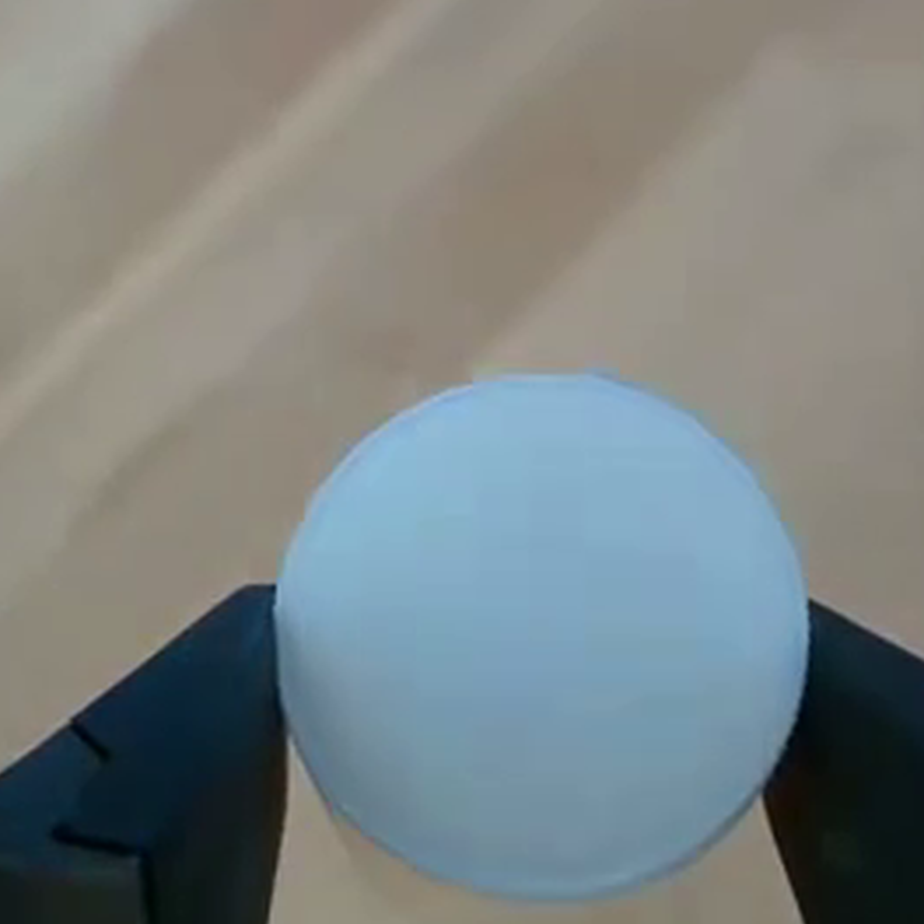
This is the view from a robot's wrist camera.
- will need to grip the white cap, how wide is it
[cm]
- 4.4 centimetres
